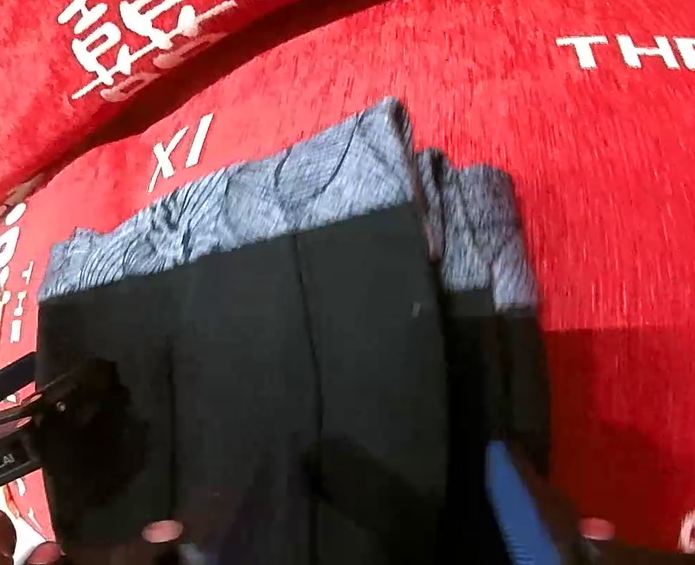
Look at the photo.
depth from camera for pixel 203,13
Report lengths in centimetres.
It's 27.1 centimetres away.
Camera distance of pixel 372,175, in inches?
The camera is 5.3 inches from pixel 372,175.
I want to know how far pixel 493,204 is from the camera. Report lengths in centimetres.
14.7 centimetres from the camera.
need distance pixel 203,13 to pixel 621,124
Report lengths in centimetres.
~28.7 centimetres
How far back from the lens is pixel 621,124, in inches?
About 6.5 inches from the camera.
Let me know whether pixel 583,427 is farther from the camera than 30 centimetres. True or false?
false
